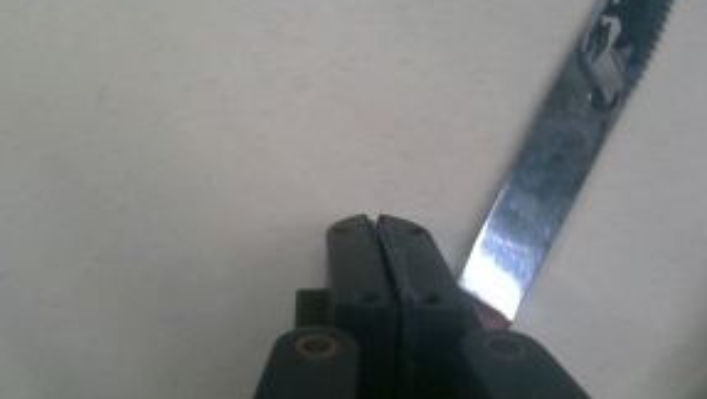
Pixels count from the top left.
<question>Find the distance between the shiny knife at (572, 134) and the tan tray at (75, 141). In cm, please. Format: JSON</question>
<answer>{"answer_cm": 11.1}</answer>
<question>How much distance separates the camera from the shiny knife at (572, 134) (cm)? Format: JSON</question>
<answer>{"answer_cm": 11.8}</answer>
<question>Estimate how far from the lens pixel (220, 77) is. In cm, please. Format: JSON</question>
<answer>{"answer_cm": 12.3}</answer>
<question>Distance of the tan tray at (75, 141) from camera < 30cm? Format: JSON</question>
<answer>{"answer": true}</answer>
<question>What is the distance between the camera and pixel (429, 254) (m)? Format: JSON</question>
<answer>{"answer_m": 0.086}</answer>
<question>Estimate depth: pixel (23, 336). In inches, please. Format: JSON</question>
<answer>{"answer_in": 4.4}</answer>
